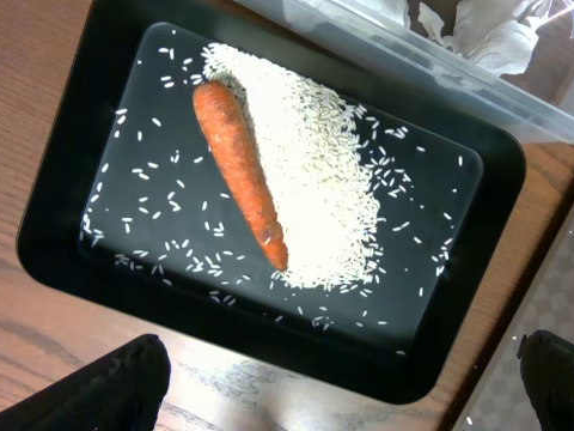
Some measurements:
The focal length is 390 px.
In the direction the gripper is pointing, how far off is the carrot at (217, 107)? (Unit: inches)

Approximately 6.7 inches

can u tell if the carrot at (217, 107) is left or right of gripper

Left

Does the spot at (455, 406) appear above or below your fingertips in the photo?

Below

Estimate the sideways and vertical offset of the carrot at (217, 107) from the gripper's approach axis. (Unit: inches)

3.0 inches left, then 1.1 inches up

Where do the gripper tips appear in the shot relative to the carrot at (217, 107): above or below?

Below

